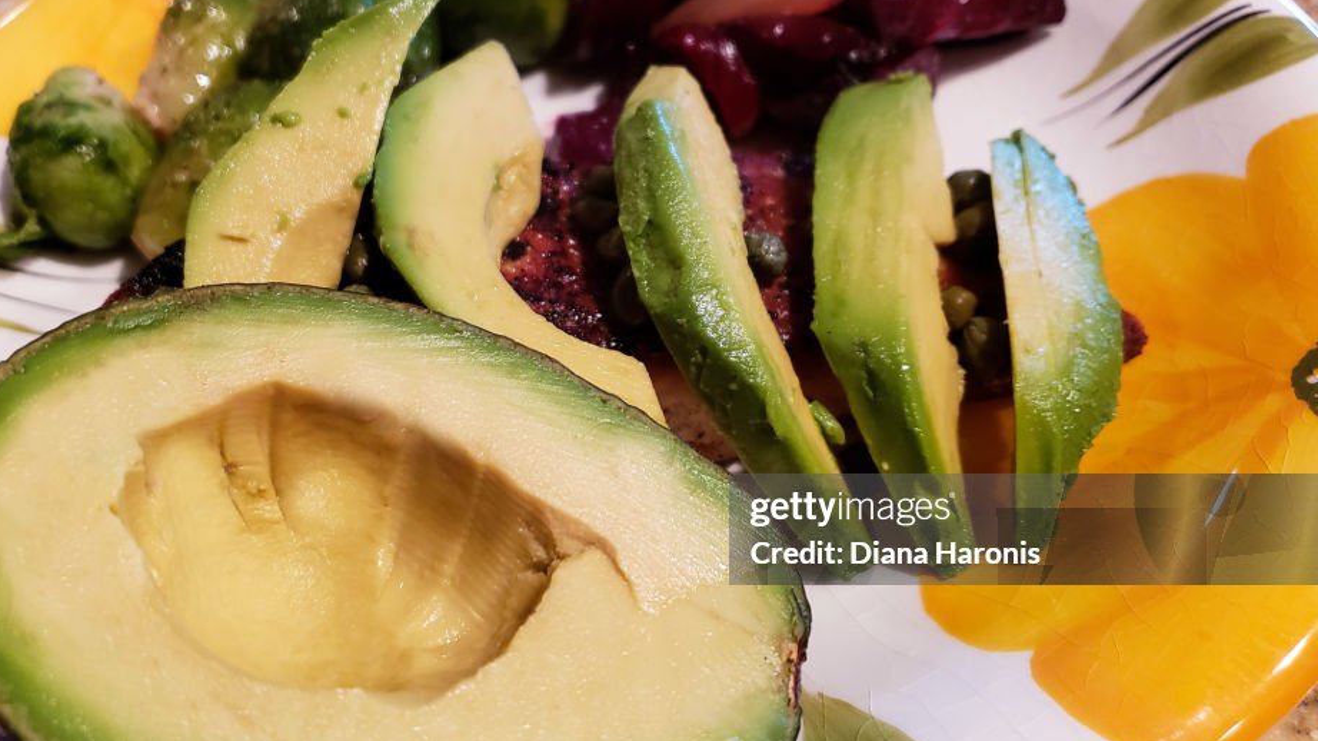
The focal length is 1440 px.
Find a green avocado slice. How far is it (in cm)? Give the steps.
Position in the image: (711, 278)
Edge pixels: (641, 85), (846, 537)
Size in pixels = sqrt((846 - 641)^2 + (537 - 85)^2) = 496 px
Physical size: about 7.4 cm
Distance from the camera = focal length * physical size / size in pixels = 1440 * 7.4 / 496 = 21.5 cm
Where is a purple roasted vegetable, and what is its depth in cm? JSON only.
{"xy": [968, 6], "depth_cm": 27.3}
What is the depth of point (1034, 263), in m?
0.223
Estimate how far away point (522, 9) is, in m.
0.279
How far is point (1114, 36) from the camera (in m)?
0.271
